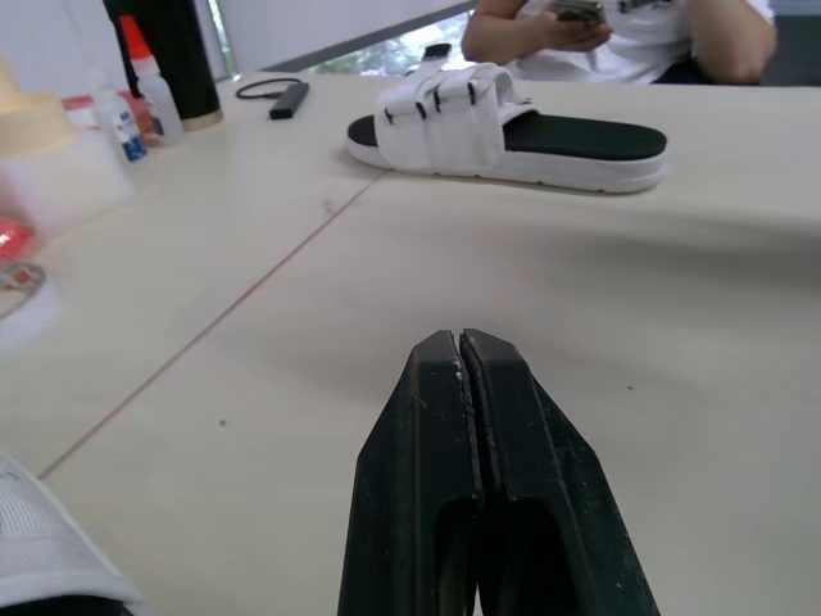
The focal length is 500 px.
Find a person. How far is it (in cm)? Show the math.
Position in the image: (617, 27)
Edges: (462, 42), (776, 42)
Span in the image = 776 - 462 = 314 px
Physical span ~ 51.9 cm
Distance from the camera = focal length * physical span / span in the image = 500 * 51.9 / 314 = 82.6 cm
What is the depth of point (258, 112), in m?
0.56
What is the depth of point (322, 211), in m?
0.35
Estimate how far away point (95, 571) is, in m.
0.13
